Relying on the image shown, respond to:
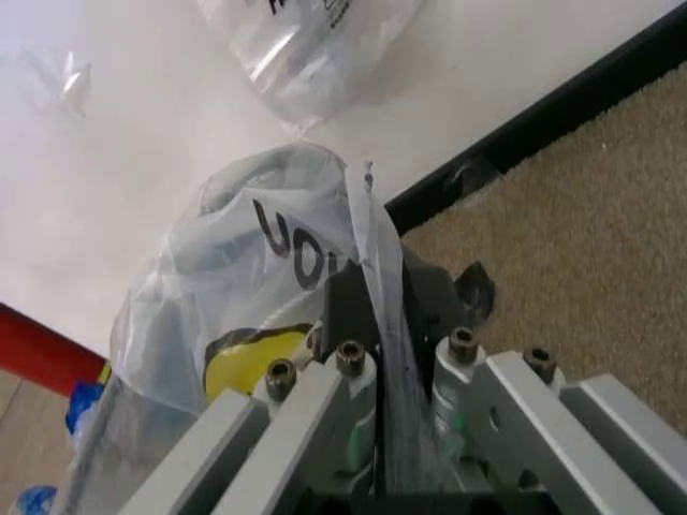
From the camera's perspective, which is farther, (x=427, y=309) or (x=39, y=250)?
(x=39, y=250)

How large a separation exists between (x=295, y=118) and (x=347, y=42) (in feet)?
0.287

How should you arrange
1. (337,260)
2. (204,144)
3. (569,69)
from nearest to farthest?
1. (337,260)
2. (569,69)
3. (204,144)

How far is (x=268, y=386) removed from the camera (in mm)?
83

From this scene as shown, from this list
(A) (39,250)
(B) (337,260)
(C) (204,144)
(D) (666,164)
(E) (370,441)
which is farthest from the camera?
(A) (39,250)

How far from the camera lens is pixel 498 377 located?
0.076m

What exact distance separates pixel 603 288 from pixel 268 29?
14.30 inches

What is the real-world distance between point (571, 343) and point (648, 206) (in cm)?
12.3

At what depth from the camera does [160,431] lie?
20.0cm

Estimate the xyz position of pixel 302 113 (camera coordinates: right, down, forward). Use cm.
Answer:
(-4.1, -11.9, 37.4)

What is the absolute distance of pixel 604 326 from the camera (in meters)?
0.316

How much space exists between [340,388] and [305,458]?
0.017 meters

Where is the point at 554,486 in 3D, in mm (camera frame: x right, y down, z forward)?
(38, 30, 61)

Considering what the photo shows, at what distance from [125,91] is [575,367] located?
1.696 ft

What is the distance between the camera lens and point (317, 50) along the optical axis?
32.7 centimetres

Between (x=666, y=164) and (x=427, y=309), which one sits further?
(x=666, y=164)

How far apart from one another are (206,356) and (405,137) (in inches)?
12.86

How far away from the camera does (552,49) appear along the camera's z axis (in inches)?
14.33

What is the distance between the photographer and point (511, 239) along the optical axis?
1.333ft

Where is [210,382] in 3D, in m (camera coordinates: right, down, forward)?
(-0.065, 0.046, 0.174)

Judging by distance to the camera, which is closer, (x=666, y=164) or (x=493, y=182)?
(x=666, y=164)

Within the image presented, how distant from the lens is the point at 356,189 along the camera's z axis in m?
0.116

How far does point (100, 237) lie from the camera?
0.532 m
